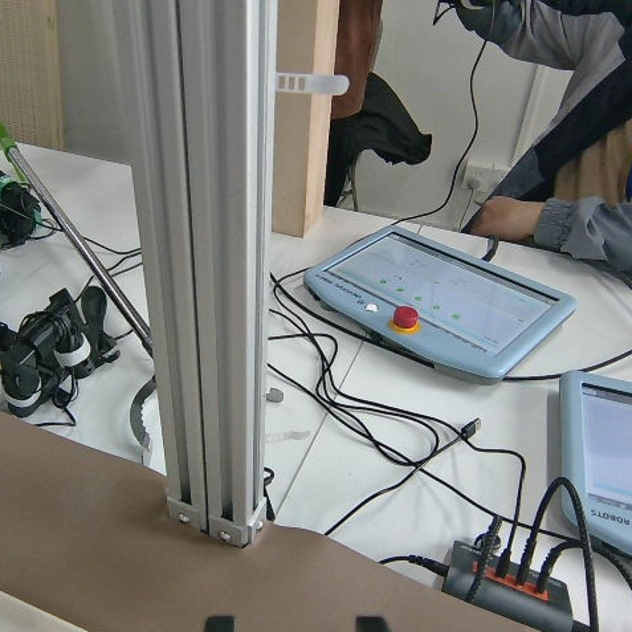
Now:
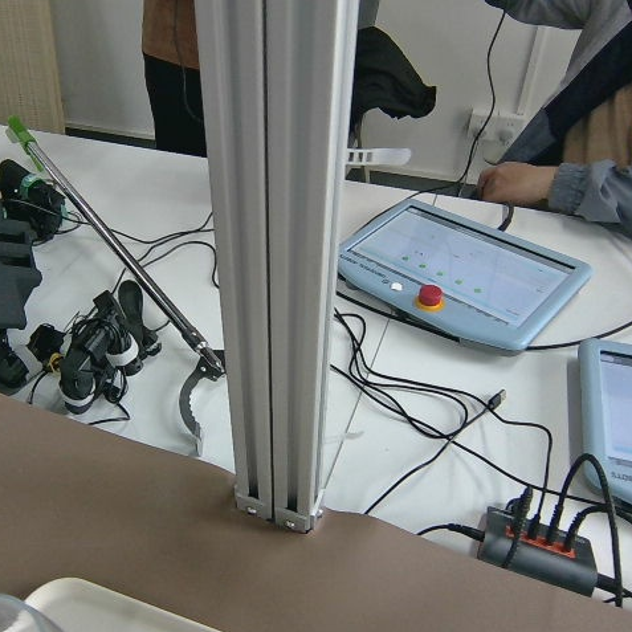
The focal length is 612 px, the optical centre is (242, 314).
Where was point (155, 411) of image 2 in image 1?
[105, 419]
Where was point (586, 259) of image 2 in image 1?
[570, 292]
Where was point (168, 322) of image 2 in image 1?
[131, 331]
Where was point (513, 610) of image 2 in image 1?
out of view
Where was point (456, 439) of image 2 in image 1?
[424, 466]
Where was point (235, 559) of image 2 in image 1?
[159, 571]
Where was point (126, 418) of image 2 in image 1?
[72, 423]
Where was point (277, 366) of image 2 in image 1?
[207, 336]
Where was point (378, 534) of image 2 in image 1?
[324, 554]
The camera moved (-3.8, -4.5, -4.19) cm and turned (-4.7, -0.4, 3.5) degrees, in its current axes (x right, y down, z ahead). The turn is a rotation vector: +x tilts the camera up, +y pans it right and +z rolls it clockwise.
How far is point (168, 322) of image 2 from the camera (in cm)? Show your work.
Same point in image 1: (131, 331)
Lens distortion: small
Corrected for the turn = (131, 331) rotated by (4.7, 0.4, -3.5) degrees = (135, 287)
Shift in y = 287 − 322 = -35 px
Pixels from centre = 287 − 314 = -27 px
Depth = (focal length × move down − pixels from centre × move ahead) / shift = (612 × (-4.5) − (-27) × (-4.19)) / (-35) = (-2754 − 113.13) / (-35) = -2867.13 / (-35) = 81.9 cm
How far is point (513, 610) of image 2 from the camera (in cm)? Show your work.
Same point in image 1: out of view, so can't triangulate
Depth ≈ 43.4 cm
